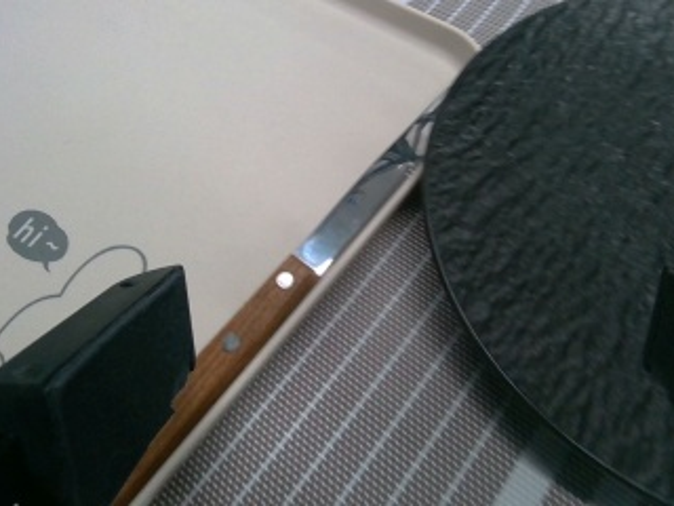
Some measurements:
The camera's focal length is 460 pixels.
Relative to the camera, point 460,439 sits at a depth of 0.145 m.
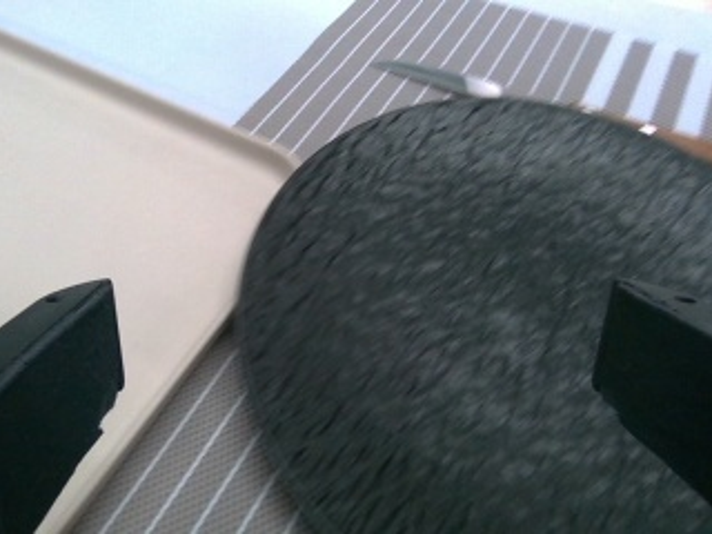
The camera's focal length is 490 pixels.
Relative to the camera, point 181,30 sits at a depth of 0.294 m.
